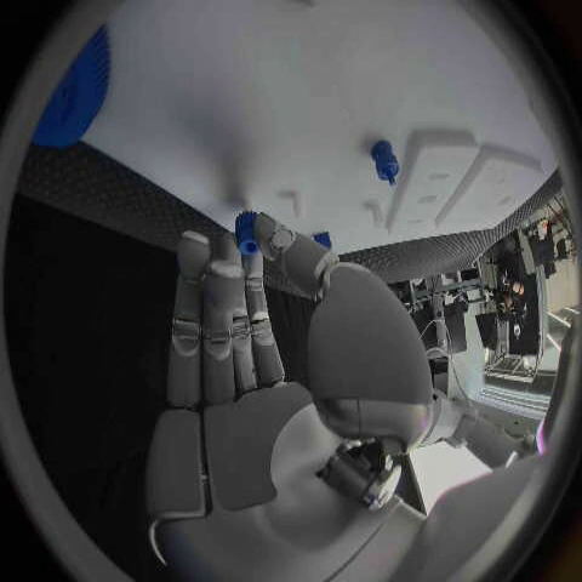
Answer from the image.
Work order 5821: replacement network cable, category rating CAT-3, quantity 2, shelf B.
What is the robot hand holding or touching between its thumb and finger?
A small blue ridged part
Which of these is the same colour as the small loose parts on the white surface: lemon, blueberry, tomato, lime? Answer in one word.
Blueberry
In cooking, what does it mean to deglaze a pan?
It means adding liquid to a hot pan to loosen the browned bits stuck to the bottom.
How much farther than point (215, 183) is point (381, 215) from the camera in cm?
about 3.0 cm
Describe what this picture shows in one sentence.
A grey robotic hand pinches a small ridged part beside a white surface with other plastic pieces on it, with a cluttered workspace in the background.
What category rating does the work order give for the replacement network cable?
The work order gives a category rating of CAT-3.
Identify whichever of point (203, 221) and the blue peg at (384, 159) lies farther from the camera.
point (203, 221)
